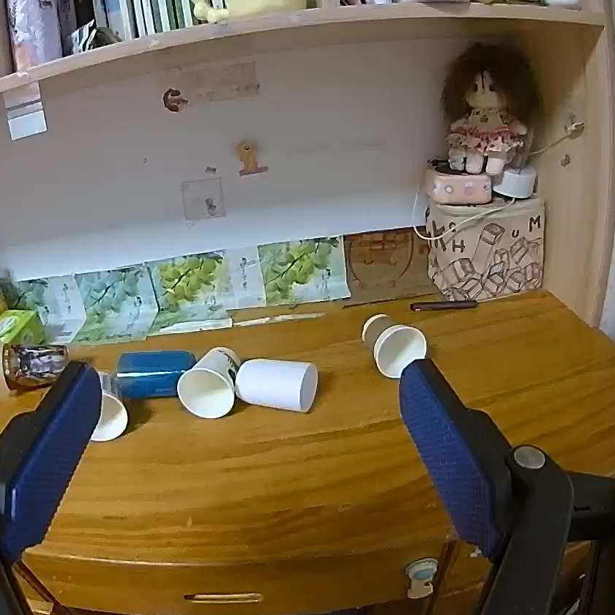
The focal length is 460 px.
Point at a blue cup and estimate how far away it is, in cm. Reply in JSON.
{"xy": [154, 373], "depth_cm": 56.2}
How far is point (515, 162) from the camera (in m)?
0.635
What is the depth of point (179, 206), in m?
0.780
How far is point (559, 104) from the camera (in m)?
0.547
